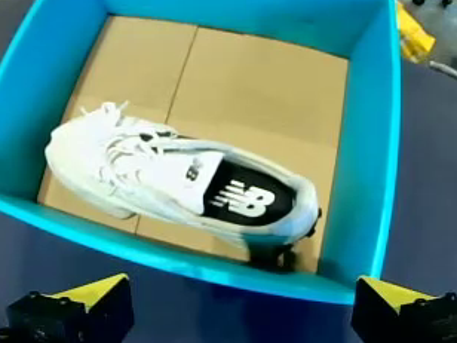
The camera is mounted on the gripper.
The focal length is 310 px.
[request] To reach the black foam insole, does the shoe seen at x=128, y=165 need to go left or right, judging by the image?
Options: right | left
[reply] right
[request] Based on the image, is the shoe more than 20 cm across?
Options: No | Yes
[reply] No
